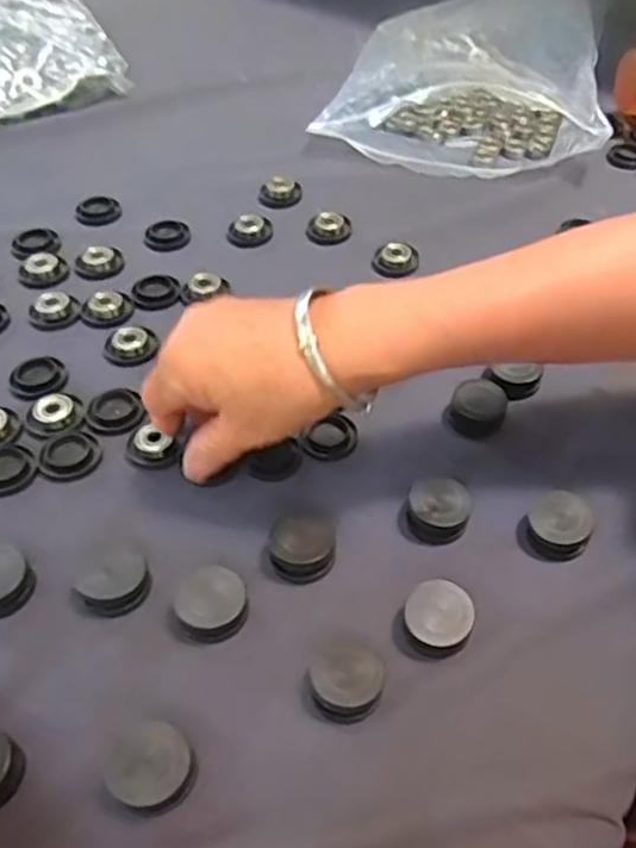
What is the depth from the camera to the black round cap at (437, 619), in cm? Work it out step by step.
Opposite edges: (437, 579), (437, 659)
Actual size across the line of sight ≈ 3.8 cm
Size in pixels = 659 - 579 = 80 px
Focal length ≈ 750 px
Distance = focal length * actual size / size in pixels = 750 * 3.8 / 80 = 35.6 cm
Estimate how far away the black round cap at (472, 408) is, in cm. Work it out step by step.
Opposite edges: (446, 409), (508, 409)
Actual size across the line of sight ≈ 3.7 cm
Size in pixels = 508 - 446 = 62 px
Distance = focal length * actual size / size in pixels = 750 * 3.7 / 62 = 44.8 cm
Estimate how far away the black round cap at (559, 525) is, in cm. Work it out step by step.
Opposite edges: (522, 525), (596, 525)
Actual size across the line of sight ≈ 3.9 cm
Size in pixels = 596 - 522 = 74 px
Distance = focal length * actual size / size in pixels = 750 * 3.9 / 74 = 39.5 cm
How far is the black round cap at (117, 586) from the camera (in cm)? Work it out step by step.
Opposite edges: (73, 585), (151, 585)
Actual size across the line of sight ≈ 3.8 cm
Size in pixels = 151 - 73 = 78 px
Distance = focal length * actual size / size in pixels = 750 * 3.8 / 78 = 36.5 cm
